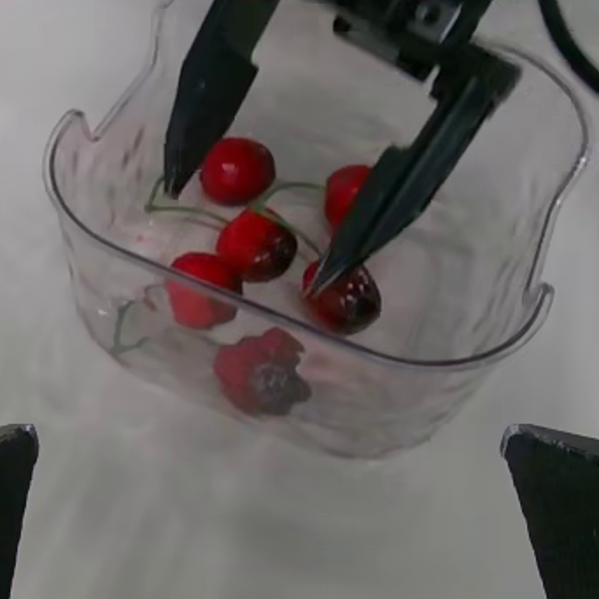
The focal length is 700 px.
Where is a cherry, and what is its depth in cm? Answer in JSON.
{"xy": [239, 169], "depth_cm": 28.8}
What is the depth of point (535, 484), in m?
0.10
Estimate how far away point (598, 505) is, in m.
0.08
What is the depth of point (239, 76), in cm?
22.4
